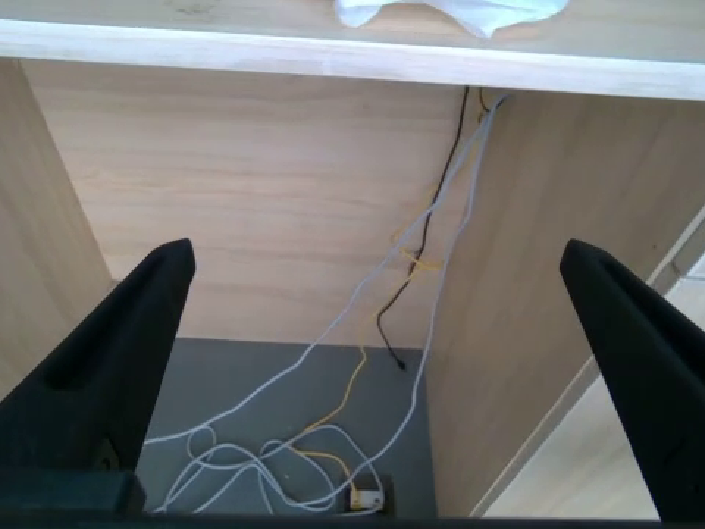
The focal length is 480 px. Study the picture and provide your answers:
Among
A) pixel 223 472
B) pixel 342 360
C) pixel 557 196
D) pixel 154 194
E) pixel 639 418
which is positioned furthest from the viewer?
pixel 342 360

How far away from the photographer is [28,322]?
82.1 cm

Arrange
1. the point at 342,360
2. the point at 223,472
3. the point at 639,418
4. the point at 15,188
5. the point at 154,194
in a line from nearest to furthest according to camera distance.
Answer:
the point at 639,418, the point at 15,188, the point at 154,194, the point at 223,472, the point at 342,360

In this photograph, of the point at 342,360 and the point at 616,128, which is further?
the point at 342,360

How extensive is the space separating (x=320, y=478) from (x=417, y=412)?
10.47 inches

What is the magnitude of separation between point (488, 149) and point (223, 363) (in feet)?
2.61

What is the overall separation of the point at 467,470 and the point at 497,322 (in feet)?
0.93

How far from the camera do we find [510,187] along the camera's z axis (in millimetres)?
711

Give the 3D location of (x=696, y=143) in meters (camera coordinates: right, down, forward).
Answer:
(0.239, -0.084, 0.349)

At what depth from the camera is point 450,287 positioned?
101.2 centimetres

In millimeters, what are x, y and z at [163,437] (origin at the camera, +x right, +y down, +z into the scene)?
(-418, 383, 1092)

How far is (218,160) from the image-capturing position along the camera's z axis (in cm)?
88.8

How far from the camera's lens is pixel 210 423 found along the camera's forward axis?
1112mm

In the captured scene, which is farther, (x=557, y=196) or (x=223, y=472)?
(x=223, y=472)

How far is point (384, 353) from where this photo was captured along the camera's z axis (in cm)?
124.1

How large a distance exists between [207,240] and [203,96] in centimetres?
31.6

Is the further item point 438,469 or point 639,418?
point 438,469

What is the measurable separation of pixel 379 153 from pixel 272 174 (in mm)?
199

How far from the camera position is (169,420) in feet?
3.65

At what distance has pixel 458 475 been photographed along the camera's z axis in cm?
88.9

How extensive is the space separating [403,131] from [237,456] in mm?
757

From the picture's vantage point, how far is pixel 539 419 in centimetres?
57.2

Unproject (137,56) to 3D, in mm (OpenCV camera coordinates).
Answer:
(-103, -100, 239)
